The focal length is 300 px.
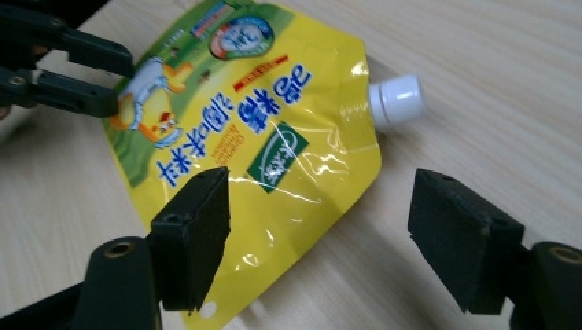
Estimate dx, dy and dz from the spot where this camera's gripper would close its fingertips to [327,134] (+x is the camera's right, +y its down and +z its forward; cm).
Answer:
(0.9, -2.1, 3.0)

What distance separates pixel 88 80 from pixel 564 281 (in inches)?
13.10

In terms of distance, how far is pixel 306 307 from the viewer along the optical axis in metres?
0.134

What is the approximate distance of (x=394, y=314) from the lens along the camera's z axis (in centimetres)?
12.3

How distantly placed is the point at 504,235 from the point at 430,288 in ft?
0.229

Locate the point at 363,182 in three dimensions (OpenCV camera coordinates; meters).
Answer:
(0.032, 0.008, 0.133)

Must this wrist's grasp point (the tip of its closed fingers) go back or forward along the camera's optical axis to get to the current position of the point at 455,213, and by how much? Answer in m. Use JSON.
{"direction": "back", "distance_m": 0.038}

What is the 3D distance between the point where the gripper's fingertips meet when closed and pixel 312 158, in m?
0.030

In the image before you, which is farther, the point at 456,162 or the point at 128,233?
the point at 128,233

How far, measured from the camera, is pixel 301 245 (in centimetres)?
13.0

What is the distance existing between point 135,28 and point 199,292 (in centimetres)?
29.0

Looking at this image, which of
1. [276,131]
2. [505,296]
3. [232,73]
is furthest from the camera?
[232,73]

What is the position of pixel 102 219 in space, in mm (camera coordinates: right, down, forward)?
(-124, 36, 195)

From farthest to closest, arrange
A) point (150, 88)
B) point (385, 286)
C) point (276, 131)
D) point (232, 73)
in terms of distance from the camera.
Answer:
point (150, 88), point (232, 73), point (276, 131), point (385, 286)

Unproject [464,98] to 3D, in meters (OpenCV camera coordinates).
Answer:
(0.088, -0.034, 0.150)

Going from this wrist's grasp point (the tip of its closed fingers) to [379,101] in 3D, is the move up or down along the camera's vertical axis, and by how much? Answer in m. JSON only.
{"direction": "up", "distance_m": 0.036}

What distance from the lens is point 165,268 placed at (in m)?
0.067

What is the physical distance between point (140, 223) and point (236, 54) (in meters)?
0.119

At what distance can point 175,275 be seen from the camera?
0.068m

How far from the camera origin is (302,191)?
0.140 meters

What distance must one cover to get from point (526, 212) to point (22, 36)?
30.0 centimetres

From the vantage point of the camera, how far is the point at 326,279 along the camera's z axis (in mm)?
137

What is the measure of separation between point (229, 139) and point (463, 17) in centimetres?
15.0

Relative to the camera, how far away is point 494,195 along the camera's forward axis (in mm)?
128

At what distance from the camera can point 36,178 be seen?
0.769 feet

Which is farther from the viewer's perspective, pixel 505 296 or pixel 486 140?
pixel 486 140
